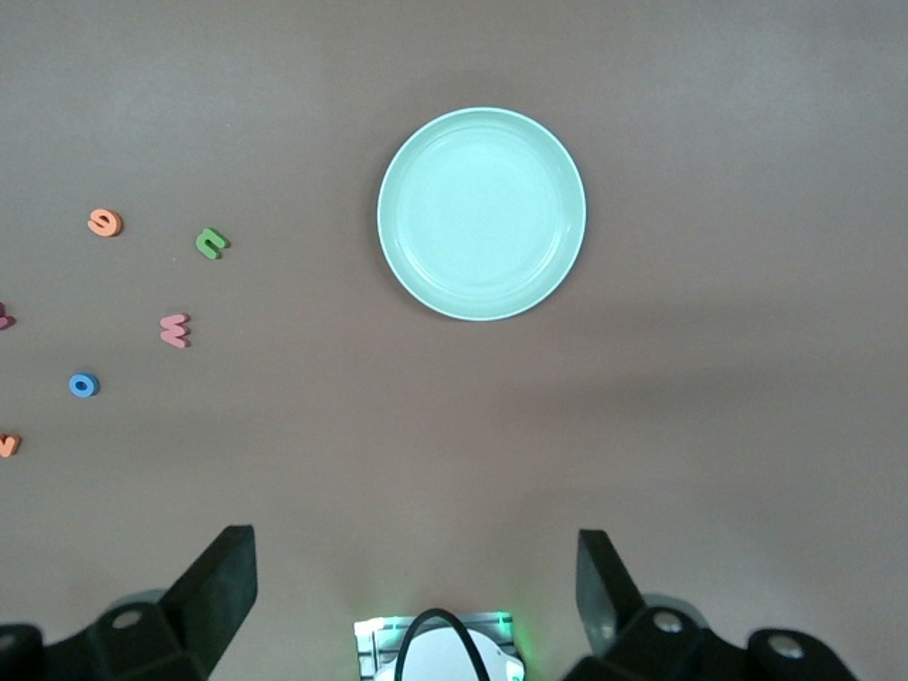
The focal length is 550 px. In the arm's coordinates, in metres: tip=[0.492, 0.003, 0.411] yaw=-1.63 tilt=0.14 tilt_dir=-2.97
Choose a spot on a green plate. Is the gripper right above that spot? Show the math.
Green plate: pixel (481, 213)
Going straight down, the gripper lands at: (429, 302)
Offset right in the image ≈ 0.053 m
Offset up in the image ≈ 0.085 m
Image right, in the arm's axes = (cos(yaw), sin(yaw)) = (cos(-1.63), sin(-1.63)) = (-0.059, -0.998)
Image up, in the arm's axes = (-sin(yaw), cos(yaw)) = (0.998, -0.059)
Move = offset right × image right + offset up × image up = 0.053 × (-0.059, -0.998) + 0.085 × (0.998, -0.059) = (0.082, -0.058) m
New position = tip + move = (0.492, 0.003) + (0.082, -0.058) = (0.574, -0.055) m
Distance to move = √(0.082² + (-0.058)²) = 0.100 m
Lined up (within 0.02 m)? 0.100 ≥ 0.02, so no
